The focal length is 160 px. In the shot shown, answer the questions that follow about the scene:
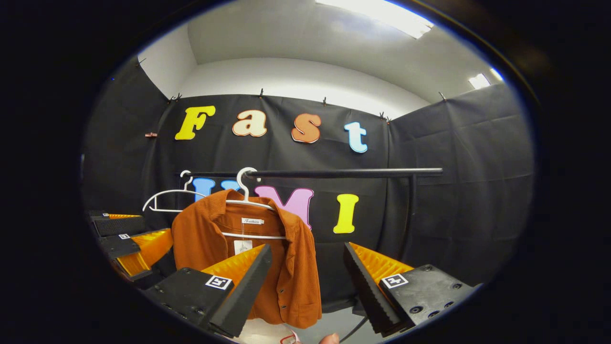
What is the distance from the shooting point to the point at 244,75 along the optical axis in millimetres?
1347

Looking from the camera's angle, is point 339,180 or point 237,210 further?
point 339,180

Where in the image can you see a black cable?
(360,324)

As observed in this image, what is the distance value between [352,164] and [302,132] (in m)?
0.417

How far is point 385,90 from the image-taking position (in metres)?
1.743

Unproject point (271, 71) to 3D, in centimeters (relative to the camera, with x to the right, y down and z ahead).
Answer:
(-44.2, -147.6, 146.2)

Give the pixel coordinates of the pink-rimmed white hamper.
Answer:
(265,335)

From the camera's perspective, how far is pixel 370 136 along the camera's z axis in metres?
1.124

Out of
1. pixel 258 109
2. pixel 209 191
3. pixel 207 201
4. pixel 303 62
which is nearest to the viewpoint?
pixel 207 201

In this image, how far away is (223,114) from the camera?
2.882 ft

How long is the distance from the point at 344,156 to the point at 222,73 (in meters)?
1.825

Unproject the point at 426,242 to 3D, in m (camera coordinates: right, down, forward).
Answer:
(0.749, 0.478, 0.649)

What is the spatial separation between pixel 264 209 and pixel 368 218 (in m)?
0.837

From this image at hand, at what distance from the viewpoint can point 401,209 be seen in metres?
0.906

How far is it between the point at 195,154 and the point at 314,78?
5.470 ft

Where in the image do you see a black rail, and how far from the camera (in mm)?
(334,173), 280 mm

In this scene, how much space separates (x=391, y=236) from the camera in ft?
2.954

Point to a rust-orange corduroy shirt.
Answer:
[298, 272]

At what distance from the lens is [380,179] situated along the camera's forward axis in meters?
1.052

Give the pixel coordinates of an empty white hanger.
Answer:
(164, 198)

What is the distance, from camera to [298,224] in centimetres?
38.4
